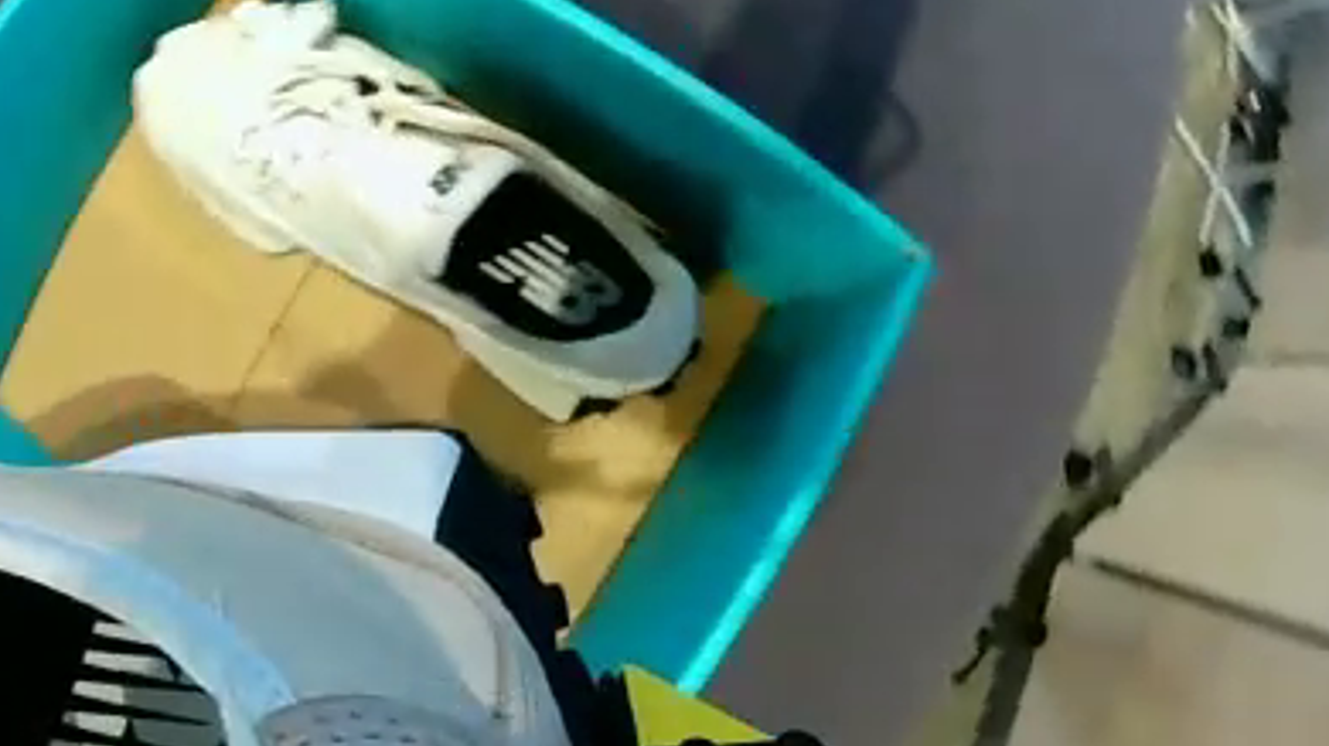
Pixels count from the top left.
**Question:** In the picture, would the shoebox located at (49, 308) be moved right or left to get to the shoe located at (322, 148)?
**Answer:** Right

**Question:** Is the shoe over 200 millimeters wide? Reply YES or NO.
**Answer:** NO

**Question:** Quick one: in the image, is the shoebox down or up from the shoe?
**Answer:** Down

